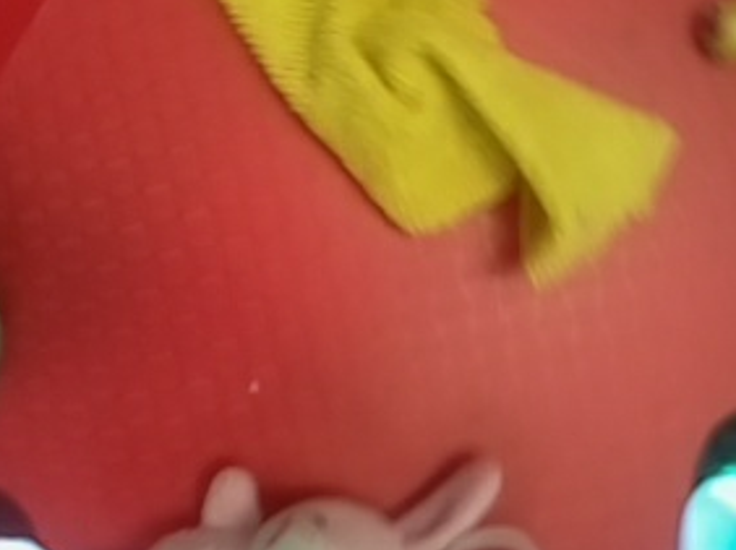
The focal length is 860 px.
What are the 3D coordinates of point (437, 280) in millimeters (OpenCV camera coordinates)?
(17, 1, 211)

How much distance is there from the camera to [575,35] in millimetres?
207

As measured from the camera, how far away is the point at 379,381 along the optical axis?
0.212 metres

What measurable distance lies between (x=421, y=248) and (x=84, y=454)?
0.097 meters

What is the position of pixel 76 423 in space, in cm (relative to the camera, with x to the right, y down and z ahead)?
(-7.1, 3.7, 21.2)

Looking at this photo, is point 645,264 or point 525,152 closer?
point 525,152

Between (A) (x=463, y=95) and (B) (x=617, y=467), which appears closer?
(A) (x=463, y=95)

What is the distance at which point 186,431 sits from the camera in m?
0.213

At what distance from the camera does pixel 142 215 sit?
20.9 centimetres

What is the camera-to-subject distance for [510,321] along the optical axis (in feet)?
0.694

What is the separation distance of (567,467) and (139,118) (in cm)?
13.6

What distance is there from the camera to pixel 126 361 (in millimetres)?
211

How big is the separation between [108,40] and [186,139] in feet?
0.101

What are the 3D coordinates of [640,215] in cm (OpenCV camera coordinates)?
(6.7, -1.5, 21.0)

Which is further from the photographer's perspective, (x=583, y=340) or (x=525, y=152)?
(x=583, y=340)

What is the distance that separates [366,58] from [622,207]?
0.216ft

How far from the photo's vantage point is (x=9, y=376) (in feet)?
0.694

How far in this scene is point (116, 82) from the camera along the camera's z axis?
0.207m

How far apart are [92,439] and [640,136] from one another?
5.87 inches

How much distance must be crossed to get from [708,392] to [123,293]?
0.146m

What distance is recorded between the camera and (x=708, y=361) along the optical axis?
21.3cm
